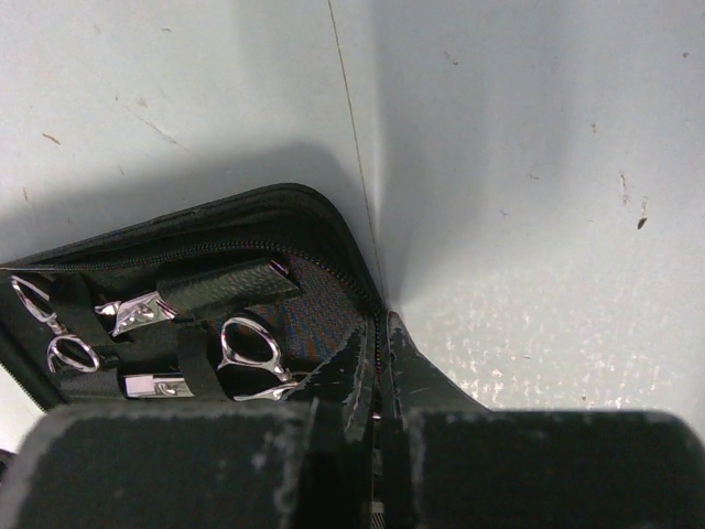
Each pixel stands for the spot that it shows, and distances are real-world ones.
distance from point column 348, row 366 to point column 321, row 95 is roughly 73 millimetres
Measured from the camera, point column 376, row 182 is 134 millimetres away.
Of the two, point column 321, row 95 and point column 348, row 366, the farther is point column 321, row 95.
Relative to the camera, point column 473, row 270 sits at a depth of 136 millimetres.
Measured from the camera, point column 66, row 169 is 182 millimetres away.
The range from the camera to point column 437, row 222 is 132 millimetres.
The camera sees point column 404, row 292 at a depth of 150 millimetres.
